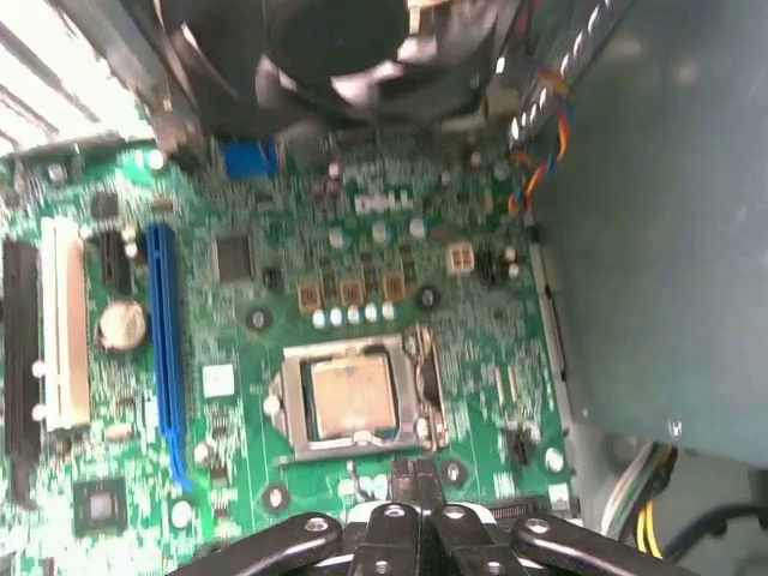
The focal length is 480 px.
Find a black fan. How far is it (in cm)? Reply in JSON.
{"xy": [262, 90], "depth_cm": 15.7}
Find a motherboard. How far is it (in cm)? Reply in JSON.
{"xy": [228, 351], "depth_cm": 20.6}
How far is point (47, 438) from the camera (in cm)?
19.7
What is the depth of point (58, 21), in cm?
14.8
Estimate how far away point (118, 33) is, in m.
0.156
